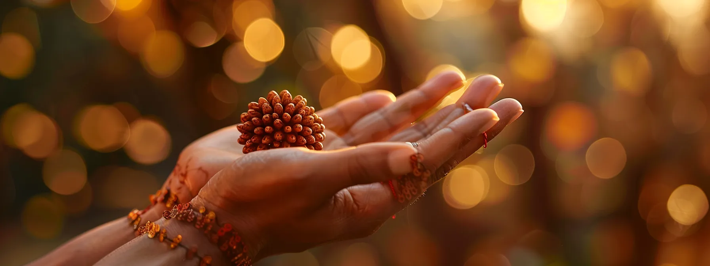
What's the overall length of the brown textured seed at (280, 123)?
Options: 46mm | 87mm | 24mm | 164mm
46mm

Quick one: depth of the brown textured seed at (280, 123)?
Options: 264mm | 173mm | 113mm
264mm

